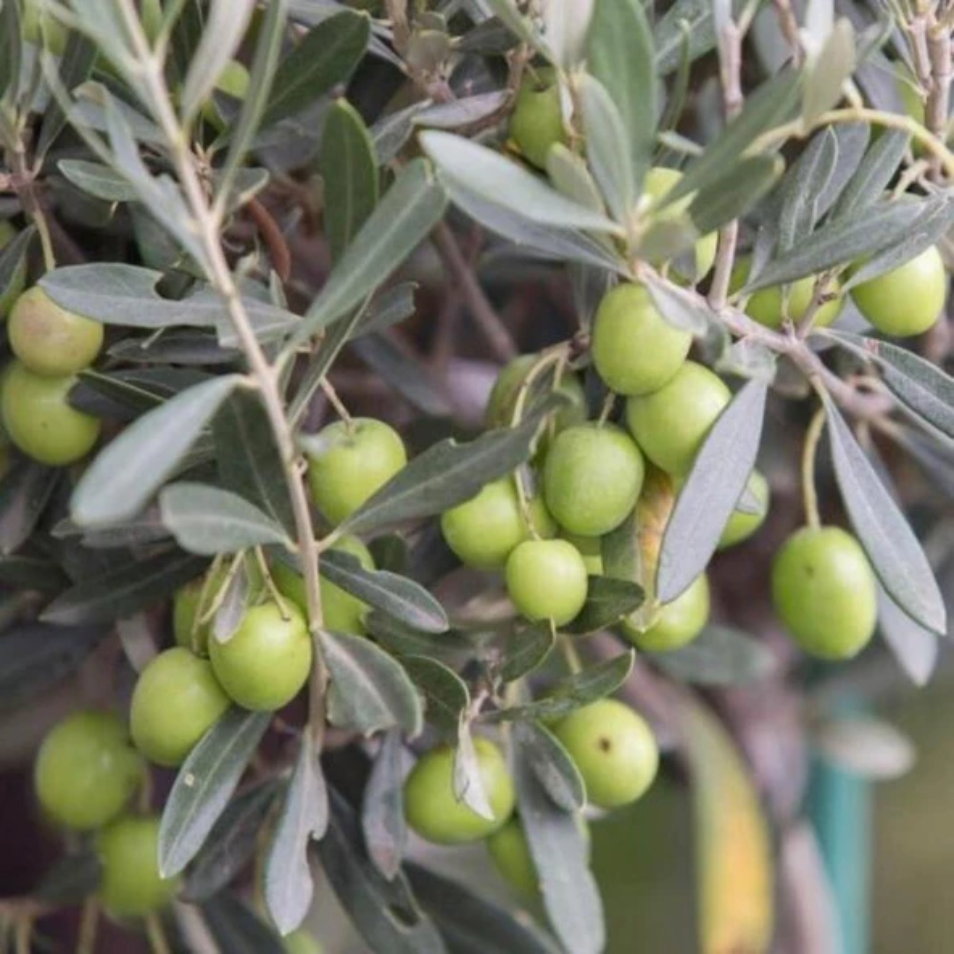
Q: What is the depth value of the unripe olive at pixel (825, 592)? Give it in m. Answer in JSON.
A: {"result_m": 0.377}
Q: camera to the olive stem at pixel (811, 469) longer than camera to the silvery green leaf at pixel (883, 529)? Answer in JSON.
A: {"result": true}
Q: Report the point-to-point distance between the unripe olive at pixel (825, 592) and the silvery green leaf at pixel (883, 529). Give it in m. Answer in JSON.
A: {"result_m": 0.026}
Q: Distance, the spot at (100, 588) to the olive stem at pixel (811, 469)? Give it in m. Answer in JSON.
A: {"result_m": 0.134}
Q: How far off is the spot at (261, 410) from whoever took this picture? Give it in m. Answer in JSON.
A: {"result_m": 0.314}
